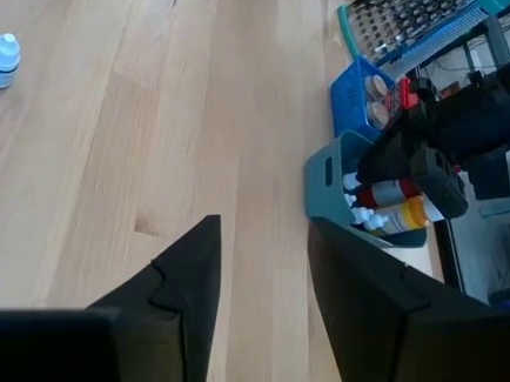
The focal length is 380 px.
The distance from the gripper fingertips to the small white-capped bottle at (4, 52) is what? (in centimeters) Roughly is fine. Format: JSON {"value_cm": 22}
